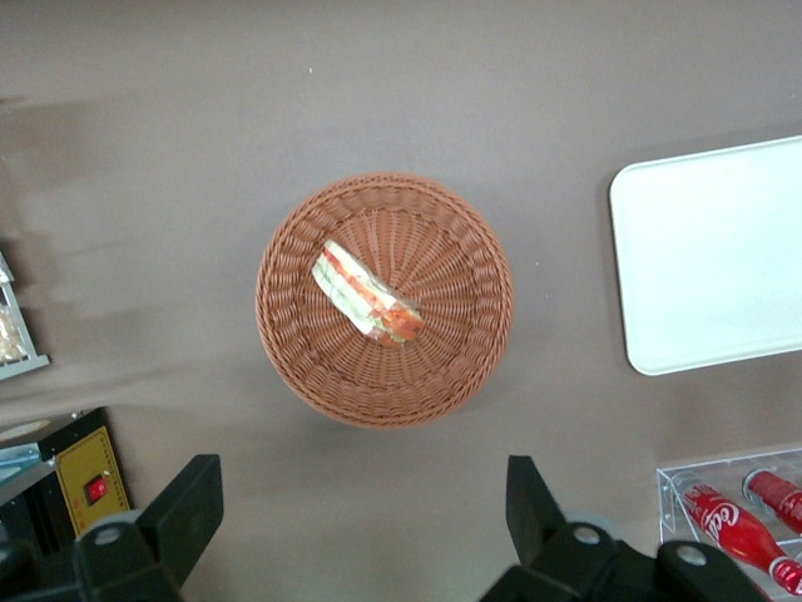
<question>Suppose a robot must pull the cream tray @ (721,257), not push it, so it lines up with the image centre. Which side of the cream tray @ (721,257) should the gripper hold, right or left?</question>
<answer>Left</answer>
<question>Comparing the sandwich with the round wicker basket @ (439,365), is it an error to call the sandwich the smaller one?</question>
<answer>No</answer>
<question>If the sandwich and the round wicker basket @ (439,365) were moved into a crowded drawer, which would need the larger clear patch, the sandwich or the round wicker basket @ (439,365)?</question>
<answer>The round wicker basket</answer>
